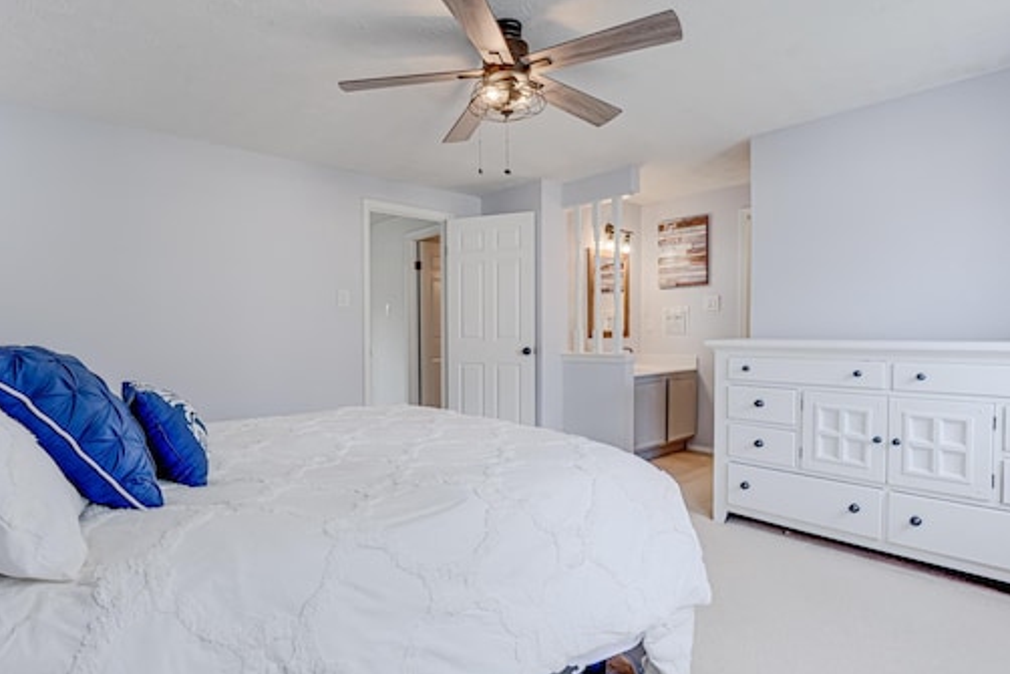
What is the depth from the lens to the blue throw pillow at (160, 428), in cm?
140.9
